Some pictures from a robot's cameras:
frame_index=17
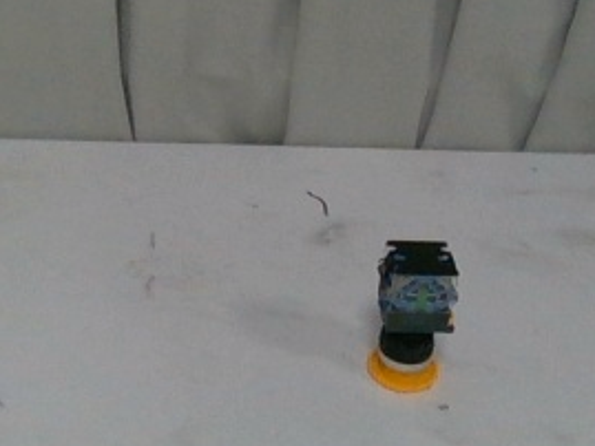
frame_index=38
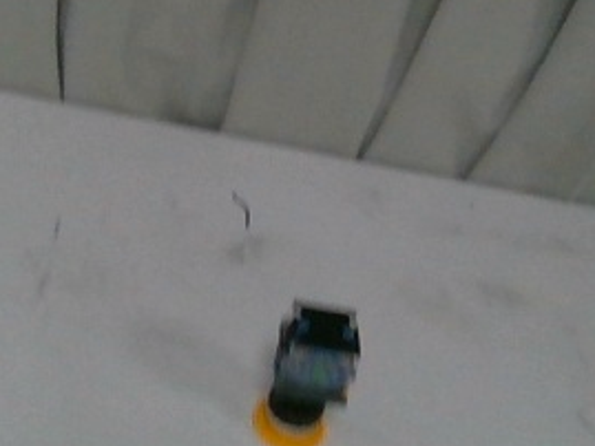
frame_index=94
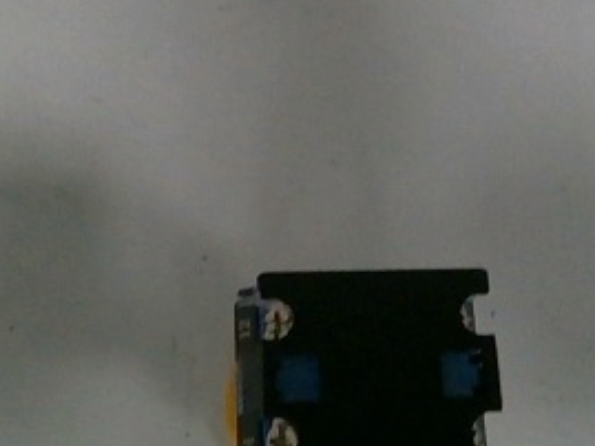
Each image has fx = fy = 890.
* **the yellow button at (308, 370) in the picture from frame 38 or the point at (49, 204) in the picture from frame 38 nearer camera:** yellow button at (308, 370) in the picture from frame 38
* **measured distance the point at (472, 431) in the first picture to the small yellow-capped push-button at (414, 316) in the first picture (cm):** 6.7
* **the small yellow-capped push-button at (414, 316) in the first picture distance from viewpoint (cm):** 45.2
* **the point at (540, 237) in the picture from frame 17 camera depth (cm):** 62.0
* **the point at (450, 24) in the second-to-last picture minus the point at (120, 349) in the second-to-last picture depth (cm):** 10.2
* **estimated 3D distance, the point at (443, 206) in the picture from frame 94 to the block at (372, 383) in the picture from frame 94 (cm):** 9.4
